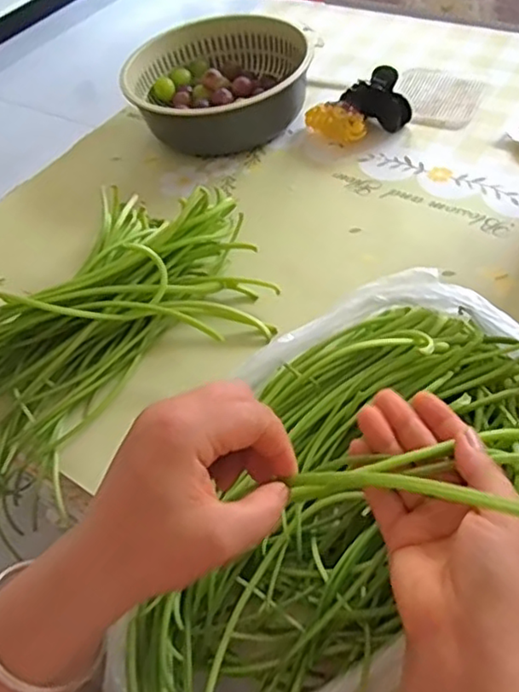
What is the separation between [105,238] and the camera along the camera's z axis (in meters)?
0.604

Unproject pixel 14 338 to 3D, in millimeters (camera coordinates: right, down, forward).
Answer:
(-199, -8, 533)

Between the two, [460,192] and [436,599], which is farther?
[460,192]

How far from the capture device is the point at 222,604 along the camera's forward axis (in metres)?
0.410

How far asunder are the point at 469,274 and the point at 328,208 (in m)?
0.167

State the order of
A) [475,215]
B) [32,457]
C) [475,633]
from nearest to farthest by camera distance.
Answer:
[475,633]
[32,457]
[475,215]

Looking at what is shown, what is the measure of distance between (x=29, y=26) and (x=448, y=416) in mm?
2446

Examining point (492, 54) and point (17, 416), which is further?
point (492, 54)

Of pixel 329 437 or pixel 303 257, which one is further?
pixel 303 257

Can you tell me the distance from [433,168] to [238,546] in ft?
1.647

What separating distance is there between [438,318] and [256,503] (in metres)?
0.236

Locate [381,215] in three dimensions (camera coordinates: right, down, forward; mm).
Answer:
(123, -133, 629)

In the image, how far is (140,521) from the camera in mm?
294

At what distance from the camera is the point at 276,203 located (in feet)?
2.182

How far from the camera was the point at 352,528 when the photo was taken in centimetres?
42.0

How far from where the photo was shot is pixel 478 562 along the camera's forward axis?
30.1cm

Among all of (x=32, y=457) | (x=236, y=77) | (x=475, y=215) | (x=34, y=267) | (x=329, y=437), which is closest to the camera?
(x=329, y=437)

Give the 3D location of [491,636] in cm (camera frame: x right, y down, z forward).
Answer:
(10.2, 12.6, 28.8)

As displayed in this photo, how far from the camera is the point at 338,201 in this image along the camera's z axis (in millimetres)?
652

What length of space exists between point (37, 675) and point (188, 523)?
9.9cm

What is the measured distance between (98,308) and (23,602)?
27.4 centimetres

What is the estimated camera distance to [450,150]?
2.228ft

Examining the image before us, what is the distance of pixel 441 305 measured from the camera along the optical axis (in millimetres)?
483
